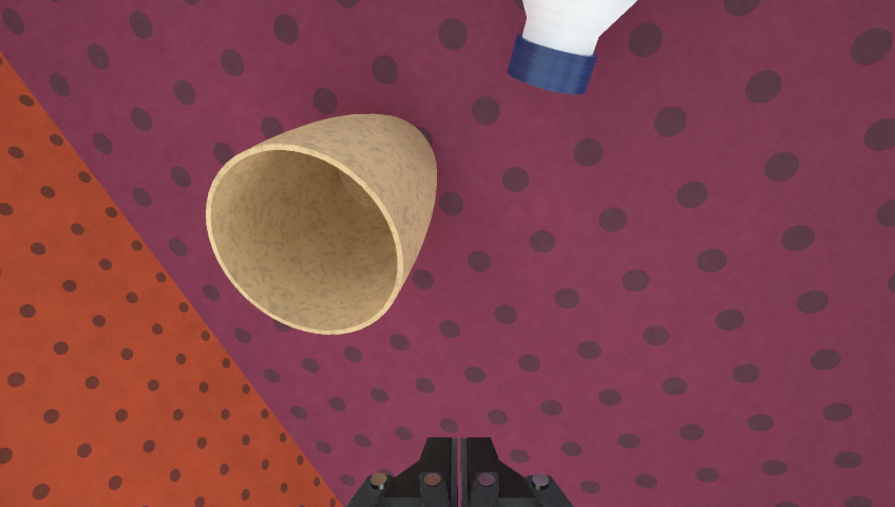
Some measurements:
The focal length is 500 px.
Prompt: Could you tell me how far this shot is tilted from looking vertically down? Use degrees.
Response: 31 deg

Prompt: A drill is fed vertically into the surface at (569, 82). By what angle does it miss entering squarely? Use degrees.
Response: 33 deg

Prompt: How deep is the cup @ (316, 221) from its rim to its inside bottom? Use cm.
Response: 8.7 cm

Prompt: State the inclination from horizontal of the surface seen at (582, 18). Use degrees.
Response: 36 deg

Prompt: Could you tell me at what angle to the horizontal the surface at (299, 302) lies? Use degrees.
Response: 89 deg

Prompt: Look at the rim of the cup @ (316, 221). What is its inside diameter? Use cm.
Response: 7.1 cm

